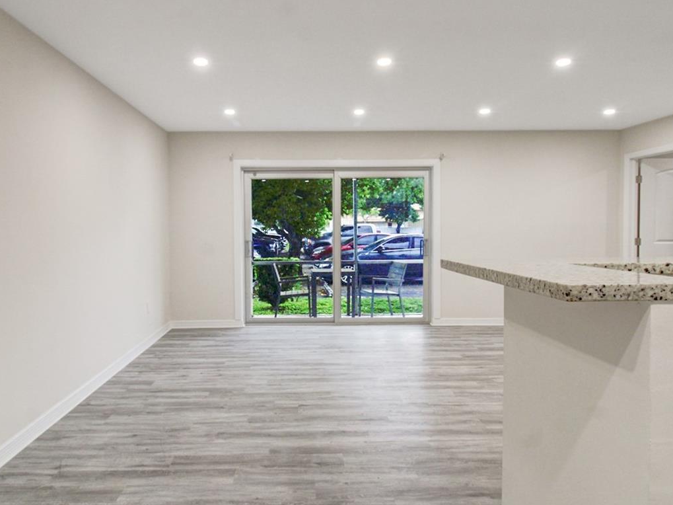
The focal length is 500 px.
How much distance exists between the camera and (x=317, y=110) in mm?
4900

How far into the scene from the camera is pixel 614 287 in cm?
105

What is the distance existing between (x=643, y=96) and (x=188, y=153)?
15.4ft

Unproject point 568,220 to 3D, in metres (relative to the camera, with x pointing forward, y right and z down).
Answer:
(6.32, 2.82, -0.39)

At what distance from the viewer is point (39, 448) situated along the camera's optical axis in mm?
2629

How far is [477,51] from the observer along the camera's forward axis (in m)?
3.36

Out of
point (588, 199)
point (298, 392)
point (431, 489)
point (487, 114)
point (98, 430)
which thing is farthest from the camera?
point (588, 199)

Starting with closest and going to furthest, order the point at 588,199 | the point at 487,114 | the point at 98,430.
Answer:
the point at 98,430, the point at 487,114, the point at 588,199

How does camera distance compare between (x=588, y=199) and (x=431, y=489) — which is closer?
(x=431, y=489)

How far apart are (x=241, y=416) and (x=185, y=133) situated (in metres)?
3.91

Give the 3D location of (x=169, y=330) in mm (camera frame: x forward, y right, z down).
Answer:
(5779, -1998, 931)

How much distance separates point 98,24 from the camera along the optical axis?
8.99ft

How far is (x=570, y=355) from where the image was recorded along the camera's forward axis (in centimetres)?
144

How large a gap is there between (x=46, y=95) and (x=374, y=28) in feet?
6.74

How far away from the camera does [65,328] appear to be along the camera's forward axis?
3.23 meters

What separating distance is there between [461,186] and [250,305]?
299cm

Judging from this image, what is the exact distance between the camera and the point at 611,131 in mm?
6322

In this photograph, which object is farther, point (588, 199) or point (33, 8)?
point (588, 199)

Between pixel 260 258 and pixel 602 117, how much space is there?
13.6 feet

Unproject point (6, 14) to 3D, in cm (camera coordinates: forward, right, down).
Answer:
(256, -178, -128)

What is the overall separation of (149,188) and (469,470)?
4.11m

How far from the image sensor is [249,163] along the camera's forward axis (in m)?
5.95

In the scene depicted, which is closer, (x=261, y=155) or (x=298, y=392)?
(x=298, y=392)
